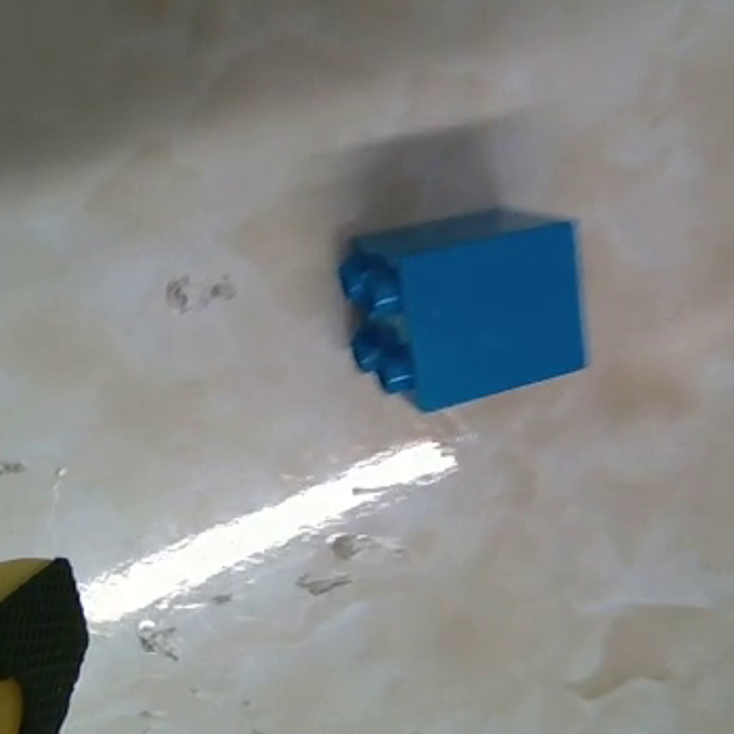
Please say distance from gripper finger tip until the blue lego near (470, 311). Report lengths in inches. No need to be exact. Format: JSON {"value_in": 3}
